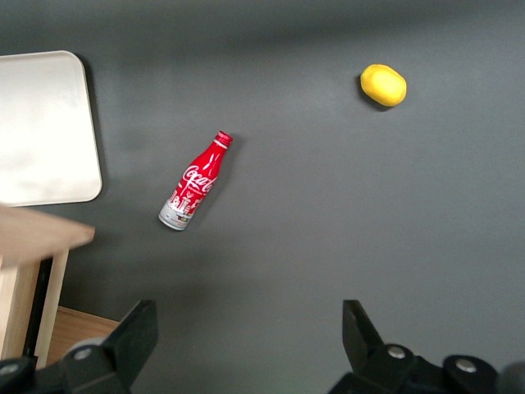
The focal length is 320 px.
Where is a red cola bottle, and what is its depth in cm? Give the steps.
Pixel: (195, 183)
Edges: (168, 227), (227, 134)
Span in the image = √((227 - 168)² + (227 - 134)²) = 110 px
Real span ≈ 19.2 cm
Distance = focal length × real span / span in the image = 320 × 19.2 / 110 = 55.9 cm
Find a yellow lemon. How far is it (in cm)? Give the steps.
Pixel: (383, 84)
Edges: (362, 71), (404, 98)
Span in the image = √((404 - 362)² + (98 - 71)²) = 50 px
Real span ≈ 8.3 cm
Distance = focal length × real span / span in the image = 320 × 8.3 / 50 = 53.1 cm
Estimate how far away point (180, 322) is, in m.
0.62
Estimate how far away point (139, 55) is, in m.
0.54
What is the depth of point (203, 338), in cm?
62.7
